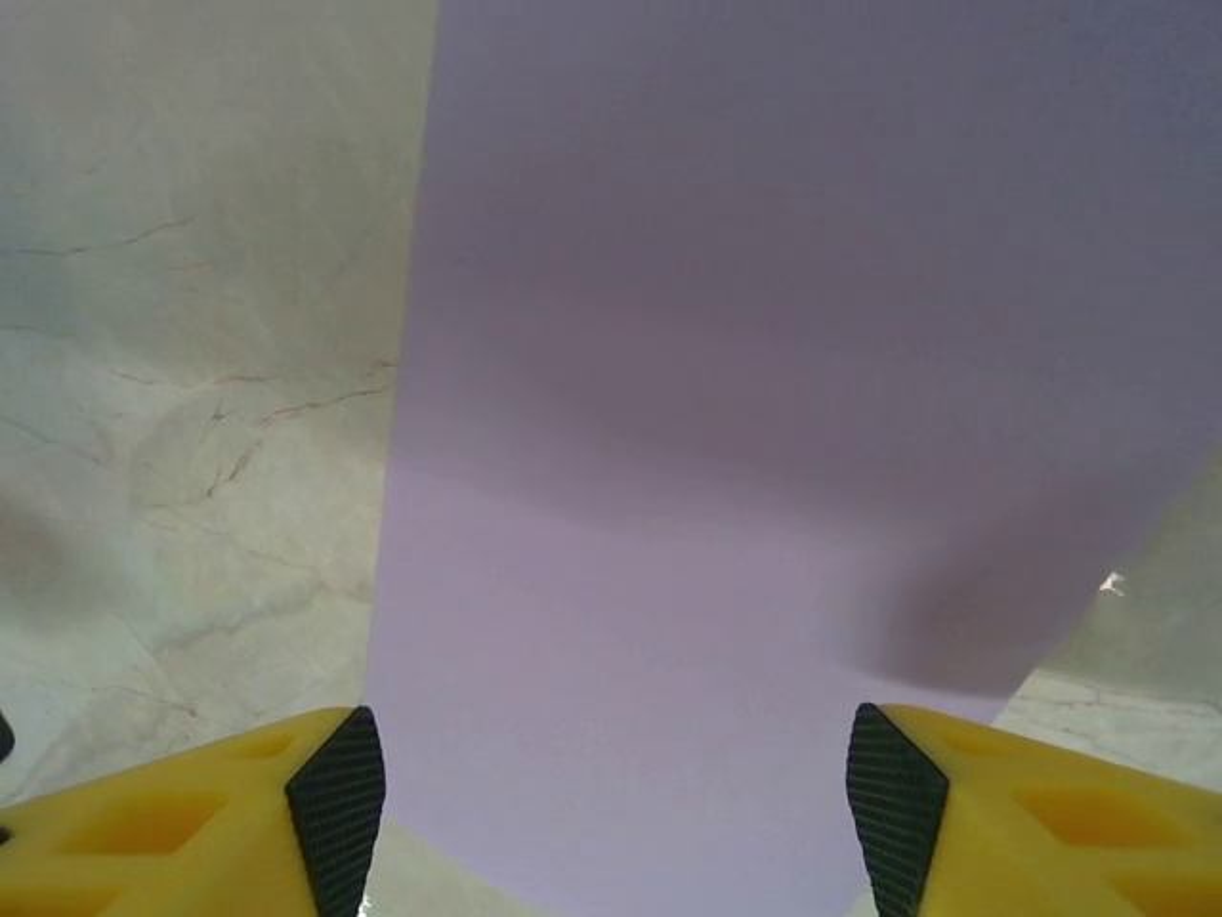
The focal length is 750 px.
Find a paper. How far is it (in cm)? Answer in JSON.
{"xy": [764, 383], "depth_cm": 9.7}
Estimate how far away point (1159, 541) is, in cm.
8.8
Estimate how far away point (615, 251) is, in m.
0.096
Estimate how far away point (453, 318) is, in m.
0.109
